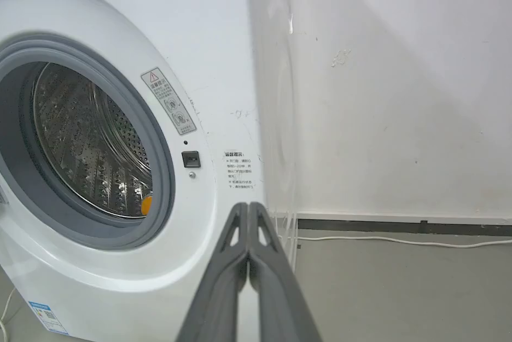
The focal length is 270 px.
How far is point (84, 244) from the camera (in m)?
0.484
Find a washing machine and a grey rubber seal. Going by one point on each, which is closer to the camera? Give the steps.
Washing machine: at (101, 177), depth ≈ 60.4 cm
Grey rubber seal: at (105, 232), depth ≈ 49.8 cm
Comparison: 49.8 < 60.4
Closer: grey rubber seal
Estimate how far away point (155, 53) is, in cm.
29.1
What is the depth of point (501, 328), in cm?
55.9
